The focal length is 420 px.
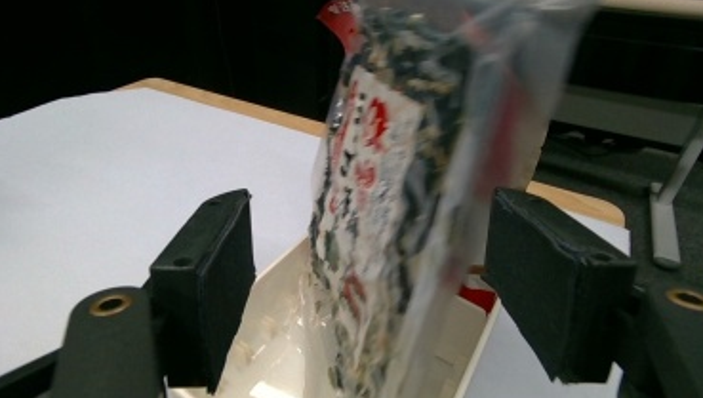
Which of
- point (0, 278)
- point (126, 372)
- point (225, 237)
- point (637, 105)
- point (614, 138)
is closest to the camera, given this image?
point (126, 372)

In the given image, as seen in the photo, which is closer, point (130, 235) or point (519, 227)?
point (519, 227)

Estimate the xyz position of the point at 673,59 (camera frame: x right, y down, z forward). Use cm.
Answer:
(127.4, -55.2, 166.9)

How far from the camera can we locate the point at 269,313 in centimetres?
28.9

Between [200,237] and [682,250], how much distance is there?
180.1cm

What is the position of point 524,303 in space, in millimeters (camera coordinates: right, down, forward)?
(35, 21, 85)

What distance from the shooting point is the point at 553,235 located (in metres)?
0.08

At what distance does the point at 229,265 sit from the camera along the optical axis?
0.260 feet

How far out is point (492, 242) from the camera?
0.10 m

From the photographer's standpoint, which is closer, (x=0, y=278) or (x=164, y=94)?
(x=0, y=278)

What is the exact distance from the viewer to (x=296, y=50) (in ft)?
5.47

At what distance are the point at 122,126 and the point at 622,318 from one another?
2.017 ft

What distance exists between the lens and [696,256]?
1430mm

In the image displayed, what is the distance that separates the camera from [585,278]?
68 mm

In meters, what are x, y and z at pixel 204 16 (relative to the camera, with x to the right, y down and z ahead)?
(-0.535, -0.668, 1.469)

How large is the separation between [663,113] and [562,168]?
0.44 meters

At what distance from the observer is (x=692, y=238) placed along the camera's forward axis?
150.3 cm

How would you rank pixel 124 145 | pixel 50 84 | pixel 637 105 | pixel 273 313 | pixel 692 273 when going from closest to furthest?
pixel 273 313, pixel 124 145, pixel 50 84, pixel 692 273, pixel 637 105

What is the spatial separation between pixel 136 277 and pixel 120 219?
0.09m

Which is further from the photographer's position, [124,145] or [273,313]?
[124,145]

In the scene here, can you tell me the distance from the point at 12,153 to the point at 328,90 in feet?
4.60

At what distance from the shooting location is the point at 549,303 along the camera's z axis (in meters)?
0.08

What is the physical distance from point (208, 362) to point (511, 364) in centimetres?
27.9
